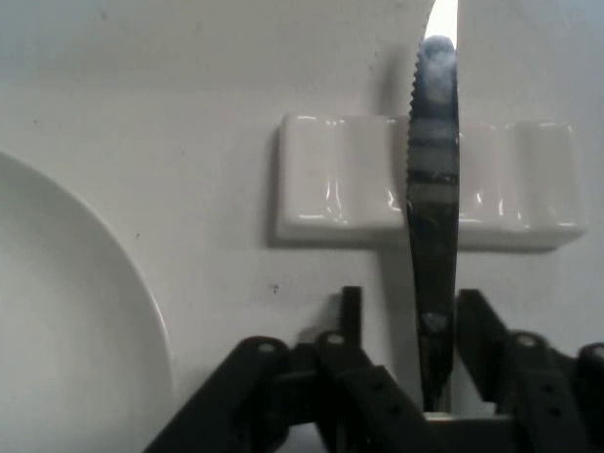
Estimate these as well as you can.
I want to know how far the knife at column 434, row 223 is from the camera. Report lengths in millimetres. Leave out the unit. 196
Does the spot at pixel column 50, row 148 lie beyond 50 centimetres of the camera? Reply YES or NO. NO
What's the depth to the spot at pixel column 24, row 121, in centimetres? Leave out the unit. 21.5
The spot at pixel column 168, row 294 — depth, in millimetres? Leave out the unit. 208
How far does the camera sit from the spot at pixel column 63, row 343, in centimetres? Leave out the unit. 19.9
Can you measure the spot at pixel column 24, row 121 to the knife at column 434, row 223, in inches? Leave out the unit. 5.9
